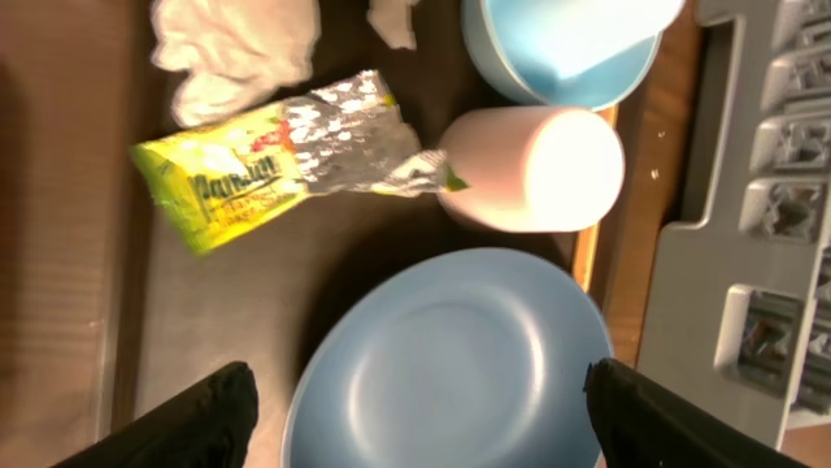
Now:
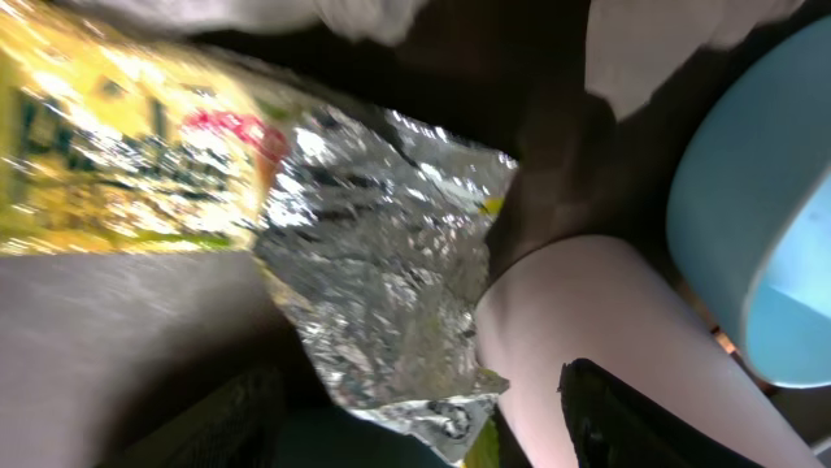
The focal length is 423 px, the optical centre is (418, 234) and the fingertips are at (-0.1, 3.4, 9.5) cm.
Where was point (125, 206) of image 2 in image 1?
[246, 204]
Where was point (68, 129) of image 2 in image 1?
[211, 182]
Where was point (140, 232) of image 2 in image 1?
[257, 212]
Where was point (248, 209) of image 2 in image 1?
[292, 173]
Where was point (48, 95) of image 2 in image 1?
[197, 173]
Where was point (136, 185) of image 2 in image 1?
[245, 192]
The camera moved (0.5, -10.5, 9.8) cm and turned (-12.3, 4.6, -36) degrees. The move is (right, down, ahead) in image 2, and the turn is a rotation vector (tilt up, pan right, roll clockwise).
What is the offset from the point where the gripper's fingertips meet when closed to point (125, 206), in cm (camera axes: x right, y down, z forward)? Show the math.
In image 1: (246, 204)
Lens distortion: small
Corrected for the turn = (246, 204) rotated by (12.3, -4.6, 36) degrees = (280, -5)
Disparity in y = -5 − 206 = -211 px
Pixels from centre = -5 − 234 = -239 px
Depth = (focal length × move down − pixels from centre × move ahead) / disparity = (423 × (-10.5) − (-239) × 9.8) / (-211) = (-4441.5 − (-2342.2)) / (-211) = -2099.3 / (-211) = 9.9 cm
Right of the camera = (x − centre x) × depth / focal length = (125 − 418) × 9.9 / 423 = -6.9 cm
Down from the camera = (y − centre y) × depth / focal length = (206 − 234) × 9.9 / 423 = -0.7 cm
Offset = (right, down, depth) − fingertips = (-6.9, -0.7, 9.9) − (-0.1, 3.4, 9.5) = (-6.8, -4.1, 0.4) cm
Would the fingertips close on that exact spot? no
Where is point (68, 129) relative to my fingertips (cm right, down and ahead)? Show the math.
In image 1: (211, 182)
Lens distortion: small
Corrected for the turn = (211, 182) rotated by (12.3, -4.6, 36) degrees = (259, -53)
Disparity in x = 259 − 68 = 191 px
Pixels from centre = 259 − 418 = -159 px
Depth = (focal length × move right − pixels from centre × move ahead) / disparity = (423 × 0.5 − (-159) × 9.8) / 191 = (211.5 − (-1558.2)) / 191 = 1769.7 / 191 = 9.3 cm
Right of the camera = (x − centre x) × depth / focal length = (68 − 418) × 9.3 / 423 = -7.7 cm
Down from the camera = (y − centre y) × depth / focal length = (129 − 234) × 9.3 / 423 = -2.3 cm
Offset = (right, down, depth) − fingertips = (-7.7, -2.3, 9.3) − (-0.1, 3.4, 9.5) = (-7.6, -5.7, -0.2) cm
Would the fingertips close on that exact spot? no
